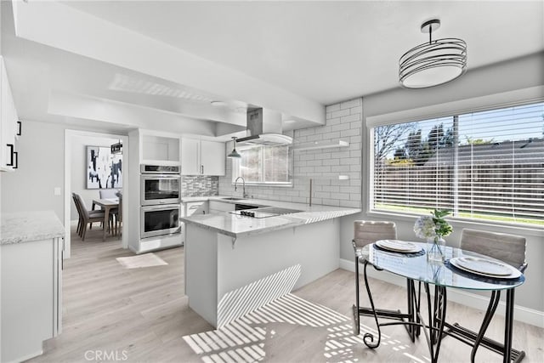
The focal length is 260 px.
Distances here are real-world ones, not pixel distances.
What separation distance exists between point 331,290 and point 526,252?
190cm

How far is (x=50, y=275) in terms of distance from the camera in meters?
1.87

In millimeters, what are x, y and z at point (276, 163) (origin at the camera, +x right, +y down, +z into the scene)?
(84, -322, 4625)

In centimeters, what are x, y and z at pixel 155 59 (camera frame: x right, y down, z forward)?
(-96, -101, 212)

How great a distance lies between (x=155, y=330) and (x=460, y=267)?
2.38 metres

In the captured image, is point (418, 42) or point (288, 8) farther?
point (418, 42)

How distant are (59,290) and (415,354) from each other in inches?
107

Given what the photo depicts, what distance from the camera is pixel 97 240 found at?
522 cm

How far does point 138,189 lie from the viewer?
4312mm

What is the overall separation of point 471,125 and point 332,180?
1736 mm

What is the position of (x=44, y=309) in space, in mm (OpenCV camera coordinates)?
(-1647, 930, 1855)

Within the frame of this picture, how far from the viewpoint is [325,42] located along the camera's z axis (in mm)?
2154

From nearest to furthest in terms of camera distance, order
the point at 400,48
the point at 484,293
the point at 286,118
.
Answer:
the point at 400,48
the point at 484,293
the point at 286,118

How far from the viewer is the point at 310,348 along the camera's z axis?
6.52 feet

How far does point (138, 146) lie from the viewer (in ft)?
13.9

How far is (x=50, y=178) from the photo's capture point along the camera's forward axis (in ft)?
12.9

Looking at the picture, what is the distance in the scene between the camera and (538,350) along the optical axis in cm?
198

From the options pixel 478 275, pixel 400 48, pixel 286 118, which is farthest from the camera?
pixel 286 118

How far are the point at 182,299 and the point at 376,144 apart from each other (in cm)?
305

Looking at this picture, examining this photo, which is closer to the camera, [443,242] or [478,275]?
[478,275]

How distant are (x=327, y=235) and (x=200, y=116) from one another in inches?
94.1

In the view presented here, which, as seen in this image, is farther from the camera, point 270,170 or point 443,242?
point 270,170

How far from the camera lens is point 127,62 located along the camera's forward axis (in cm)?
196
